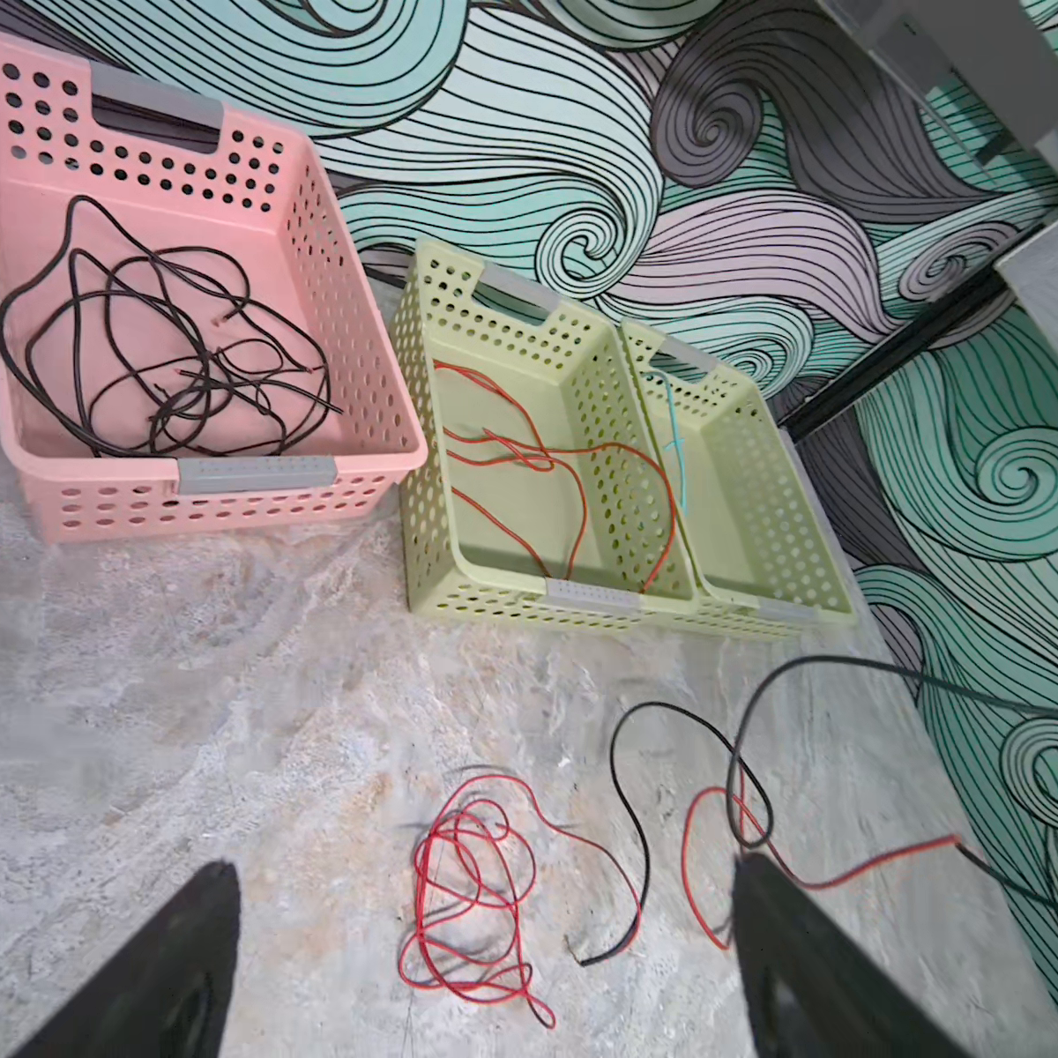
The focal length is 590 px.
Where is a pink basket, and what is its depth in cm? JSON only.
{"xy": [217, 512], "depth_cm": 34.6}
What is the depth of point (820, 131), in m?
0.566
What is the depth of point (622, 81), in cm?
50.3
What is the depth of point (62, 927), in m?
0.253
